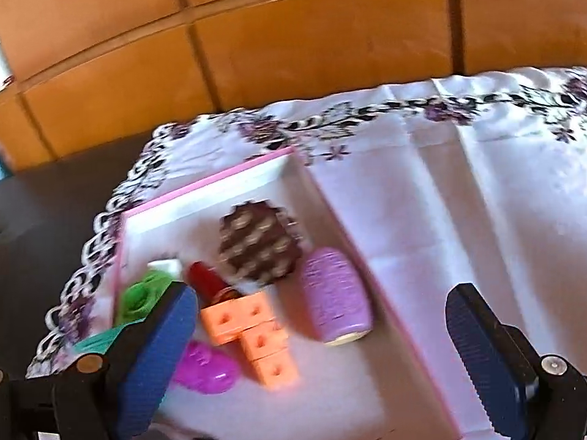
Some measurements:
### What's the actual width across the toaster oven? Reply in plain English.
I can't see the toaster oven here.

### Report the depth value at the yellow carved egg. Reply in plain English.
I don't see a yellow carved egg.

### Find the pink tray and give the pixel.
[422, 374]

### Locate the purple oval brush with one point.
[335, 293]

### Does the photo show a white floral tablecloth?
Yes

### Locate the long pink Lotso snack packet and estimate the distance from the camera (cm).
This photo doesn't show any long pink Lotso snack packet.

